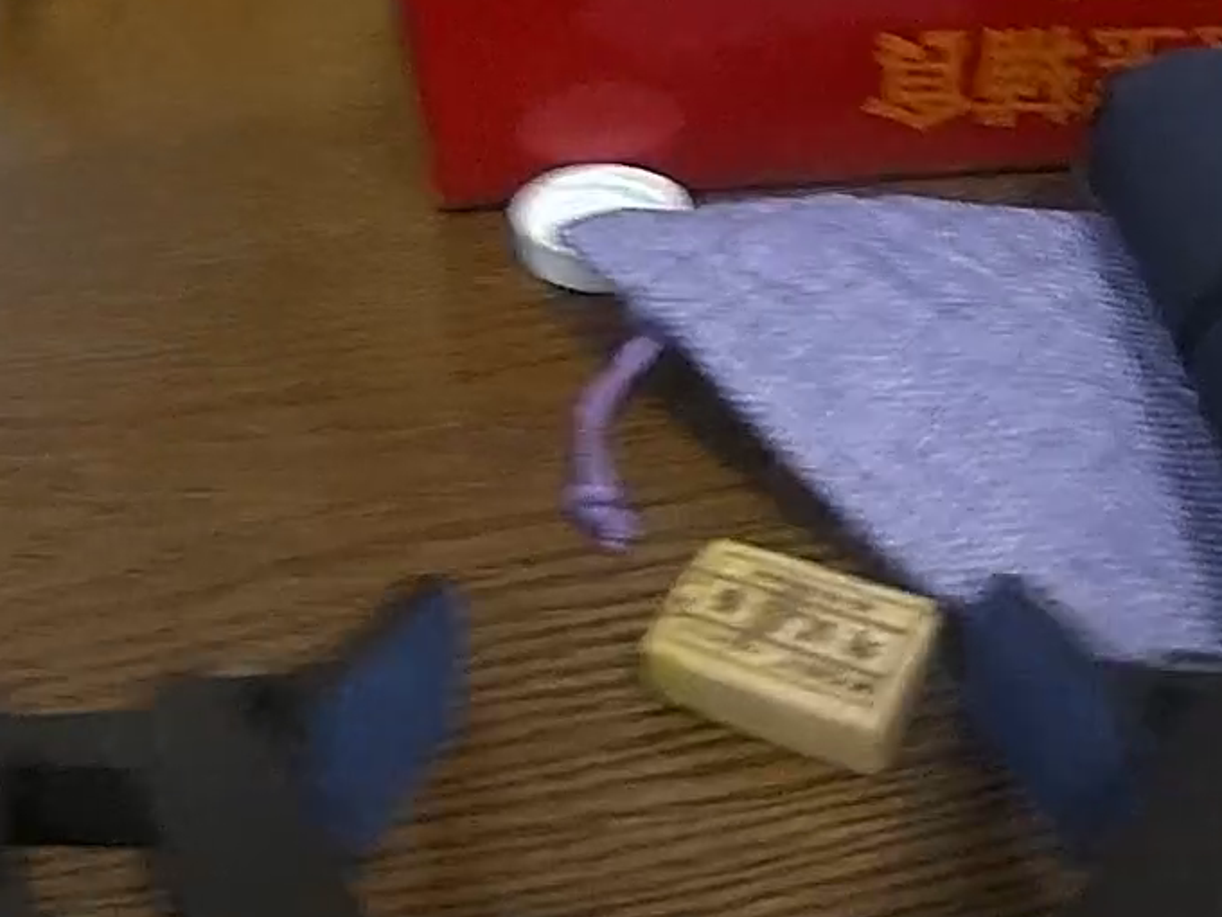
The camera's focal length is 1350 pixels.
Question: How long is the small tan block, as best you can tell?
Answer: 3.3 centimeters

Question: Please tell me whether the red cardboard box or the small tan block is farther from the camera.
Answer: the red cardboard box

